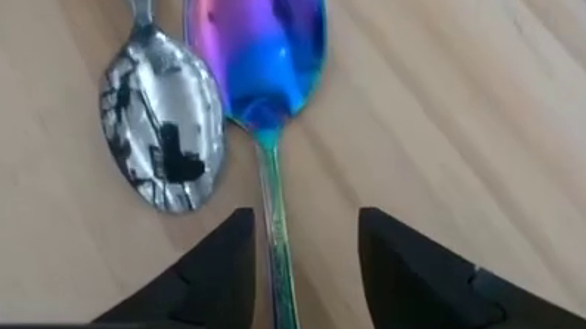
To crop this photo so the silver-bowled spoon at (161,118) stays in but the iridescent spoon at (254,9) is cut off, which side should I trim from, right or left?
Answer:
right
If the iridescent spoon at (254,9) were nudged slightly rightward in the image, would it get farther sideways from the silver-bowled spoon at (161,118)?
Answer:
yes
